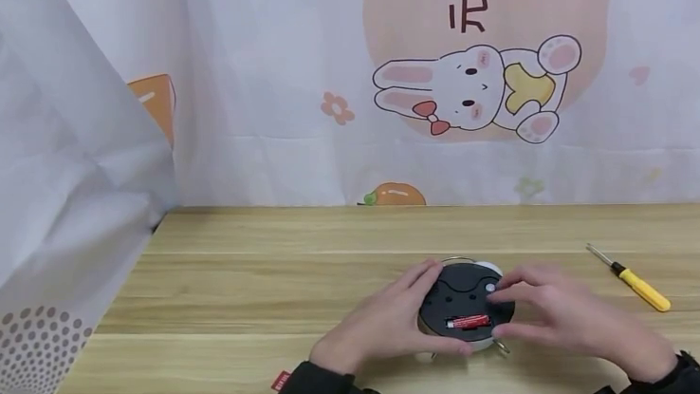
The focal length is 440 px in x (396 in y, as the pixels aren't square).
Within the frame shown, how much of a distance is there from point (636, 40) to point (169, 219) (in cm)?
72.1

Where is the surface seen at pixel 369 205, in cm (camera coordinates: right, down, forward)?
(3.4, 1.5, 72.7)

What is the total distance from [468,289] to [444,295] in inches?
1.23

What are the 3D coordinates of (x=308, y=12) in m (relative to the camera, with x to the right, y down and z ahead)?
(-0.042, -0.224, 0.512)

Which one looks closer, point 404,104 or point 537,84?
point 537,84

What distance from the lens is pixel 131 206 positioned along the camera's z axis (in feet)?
2.300

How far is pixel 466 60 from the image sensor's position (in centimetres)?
51.8

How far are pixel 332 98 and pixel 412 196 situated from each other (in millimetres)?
218

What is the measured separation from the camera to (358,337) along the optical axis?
1.422ft

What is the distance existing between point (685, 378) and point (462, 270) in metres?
0.267

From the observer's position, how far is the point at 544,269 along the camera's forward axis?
43.8 cm

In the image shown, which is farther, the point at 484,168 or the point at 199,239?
the point at 199,239

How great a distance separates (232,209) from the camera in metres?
0.774

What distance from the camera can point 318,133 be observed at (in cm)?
64.2

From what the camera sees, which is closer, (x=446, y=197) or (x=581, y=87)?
(x=581, y=87)

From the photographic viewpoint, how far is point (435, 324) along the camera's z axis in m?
0.495

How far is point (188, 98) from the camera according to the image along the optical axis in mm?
624

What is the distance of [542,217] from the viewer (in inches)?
25.58

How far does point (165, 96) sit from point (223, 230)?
0.832 ft

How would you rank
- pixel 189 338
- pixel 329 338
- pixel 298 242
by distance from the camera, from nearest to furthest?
pixel 329 338
pixel 189 338
pixel 298 242

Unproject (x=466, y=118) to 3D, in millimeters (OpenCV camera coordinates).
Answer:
(155, -117, 577)

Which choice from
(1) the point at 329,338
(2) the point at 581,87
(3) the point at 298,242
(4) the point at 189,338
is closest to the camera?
(1) the point at 329,338

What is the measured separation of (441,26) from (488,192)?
29.8cm
